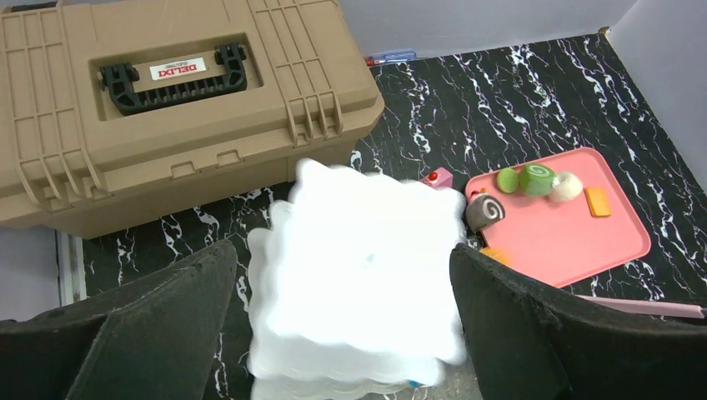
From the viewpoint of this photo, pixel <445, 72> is 72.1 cm away.
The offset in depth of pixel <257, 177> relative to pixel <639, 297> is -9.0 cm.
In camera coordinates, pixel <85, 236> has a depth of 49.0 cm.
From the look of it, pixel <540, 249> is 61.3 cm from the camera.
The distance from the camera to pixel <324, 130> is 41.6 cm.
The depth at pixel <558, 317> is 7.4 cm.
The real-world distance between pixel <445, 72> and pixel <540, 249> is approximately 38.2 cm.
